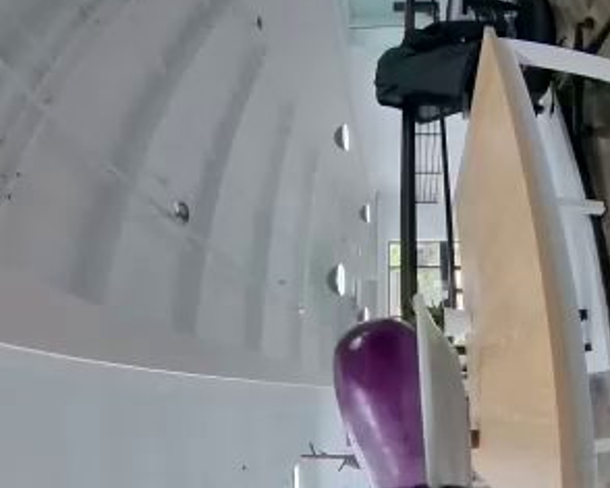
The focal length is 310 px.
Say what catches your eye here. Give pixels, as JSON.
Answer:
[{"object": "eggplant", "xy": [384, 401]}, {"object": "plate", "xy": [442, 378]}]

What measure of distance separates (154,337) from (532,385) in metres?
1.532

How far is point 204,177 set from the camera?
14.287 feet

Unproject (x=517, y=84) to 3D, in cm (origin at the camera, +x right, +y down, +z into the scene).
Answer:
(40.2, -36.9, 55.7)

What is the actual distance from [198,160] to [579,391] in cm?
451.1

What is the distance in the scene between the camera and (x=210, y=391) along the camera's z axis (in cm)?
372.8

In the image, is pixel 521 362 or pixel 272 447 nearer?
pixel 521 362

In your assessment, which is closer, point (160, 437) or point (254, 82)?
point (160, 437)

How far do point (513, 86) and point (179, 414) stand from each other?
12.437 ft

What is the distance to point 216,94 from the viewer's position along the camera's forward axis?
4.663 m

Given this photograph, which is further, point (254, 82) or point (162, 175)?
point (254, 82)

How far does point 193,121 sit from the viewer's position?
419.9 centimetres

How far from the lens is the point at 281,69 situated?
6.133 metres

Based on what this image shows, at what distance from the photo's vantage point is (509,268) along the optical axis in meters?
0.505

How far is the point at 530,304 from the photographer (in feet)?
1.258

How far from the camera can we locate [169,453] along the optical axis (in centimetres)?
285.6

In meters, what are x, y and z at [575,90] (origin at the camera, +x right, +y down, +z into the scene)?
(1.164, -0.845, 1.128)

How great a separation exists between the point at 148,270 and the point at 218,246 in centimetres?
123.7
